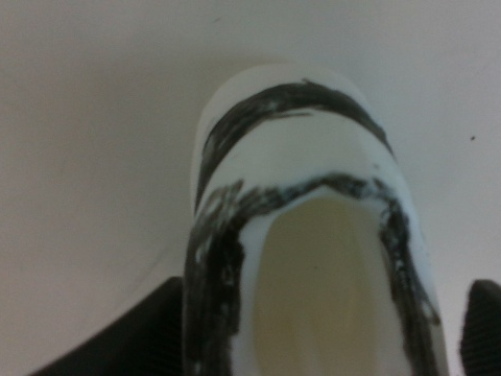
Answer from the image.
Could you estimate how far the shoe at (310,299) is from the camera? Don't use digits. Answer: nine centimetres
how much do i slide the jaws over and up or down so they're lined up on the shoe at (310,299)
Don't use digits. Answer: left zero centimetres, up two centimetres
